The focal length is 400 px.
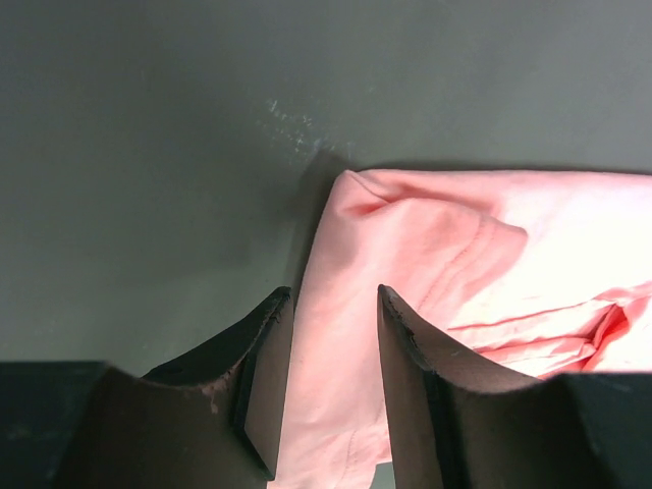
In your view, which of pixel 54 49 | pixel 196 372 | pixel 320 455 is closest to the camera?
pixel 196 372

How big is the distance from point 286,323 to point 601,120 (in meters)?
0.196

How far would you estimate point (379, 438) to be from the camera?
257mm

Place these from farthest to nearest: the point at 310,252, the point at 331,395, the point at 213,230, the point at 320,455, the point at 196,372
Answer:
the point at 320,455 → the point at 331,395 → the point at 310,252 → the point at 213,230 → the point at 196,372

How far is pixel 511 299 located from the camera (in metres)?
0.249

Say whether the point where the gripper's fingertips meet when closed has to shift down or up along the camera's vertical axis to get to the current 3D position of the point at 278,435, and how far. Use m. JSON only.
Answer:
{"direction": "down", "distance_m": 0.037}

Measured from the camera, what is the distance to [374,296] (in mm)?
171

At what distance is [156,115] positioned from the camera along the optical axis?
0.116 metres

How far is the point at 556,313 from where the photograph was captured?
0.945 ft

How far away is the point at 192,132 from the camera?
0.404 feet

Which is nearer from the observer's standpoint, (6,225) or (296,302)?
(6,225)

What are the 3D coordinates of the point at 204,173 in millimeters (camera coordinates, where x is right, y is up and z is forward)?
(-42, 24, 132)

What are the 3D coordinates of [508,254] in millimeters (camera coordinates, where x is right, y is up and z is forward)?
(79, -4, 176)

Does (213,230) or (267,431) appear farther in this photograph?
(213,230)

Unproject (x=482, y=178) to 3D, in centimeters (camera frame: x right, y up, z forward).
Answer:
(7.1, 3.1, 18.6)

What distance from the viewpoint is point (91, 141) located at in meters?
0.113

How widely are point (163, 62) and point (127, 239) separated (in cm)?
5.9

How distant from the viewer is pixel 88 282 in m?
0.135

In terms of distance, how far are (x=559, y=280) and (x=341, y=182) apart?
0.195 m

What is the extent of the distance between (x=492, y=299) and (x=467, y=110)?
122 millimetres

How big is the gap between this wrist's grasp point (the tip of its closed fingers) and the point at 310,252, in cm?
2.9

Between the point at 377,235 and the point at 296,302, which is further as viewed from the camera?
the point at 296,302

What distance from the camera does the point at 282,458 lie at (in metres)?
0.212

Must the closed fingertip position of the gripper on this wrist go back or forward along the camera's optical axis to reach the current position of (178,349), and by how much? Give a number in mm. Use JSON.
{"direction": "forward", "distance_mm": 20}

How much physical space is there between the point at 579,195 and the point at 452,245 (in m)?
0.105

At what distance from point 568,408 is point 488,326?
236 mm

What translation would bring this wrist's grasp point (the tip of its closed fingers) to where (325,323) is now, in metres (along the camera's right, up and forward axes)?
(-0.003, -0.014, 0.017)
